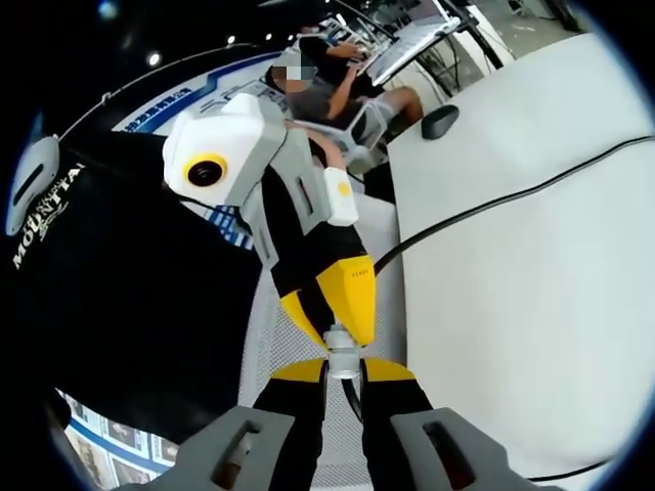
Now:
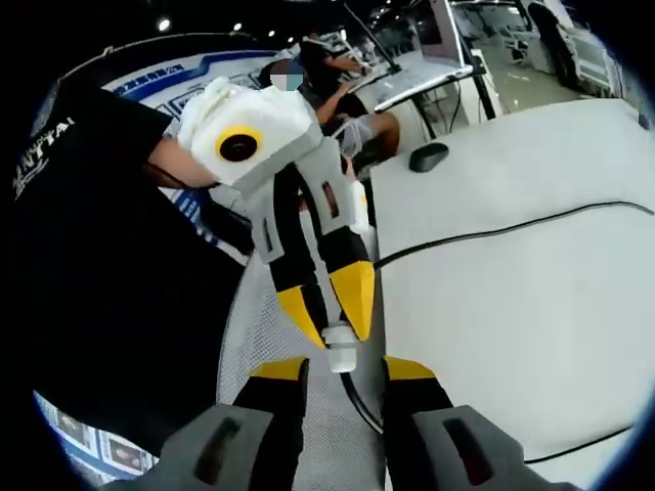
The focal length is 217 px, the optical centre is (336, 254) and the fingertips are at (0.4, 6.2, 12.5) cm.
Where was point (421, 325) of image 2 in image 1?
[446, 313]
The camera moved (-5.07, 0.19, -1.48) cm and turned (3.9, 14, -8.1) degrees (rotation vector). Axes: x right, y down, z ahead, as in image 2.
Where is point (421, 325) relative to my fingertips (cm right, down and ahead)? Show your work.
Match in image 1: (446, 313)
Lens distortion: noticeable, but triangulation still works here
Corrected for the turn = (446, 313) rotated by (-3.9, -14, 8.1) degrees = (378, 334)
Shift in x = 378 - 421 = -43 px
Pixels from centre = 378 - 336 = 42 px
Depth = (focal length * move right - pixels from centre * move ahead) / shift = (217 * (-5.07) - 42 * (-1.48)) / (-43) = (-1100.19 - (-62.16)) / (-43) = -1038.03 / (-43) = 24.1 cm
Right of the camera: about 10.3 cm
Down from the camera: about 8.8 cm
Offset = (right, down, depth) - fingertips = (10.3, 8.8, 24.1) - (0.4, 6.2, 12.5) = (9.9, 2.6, 11.6) cm
Between the fingers? no
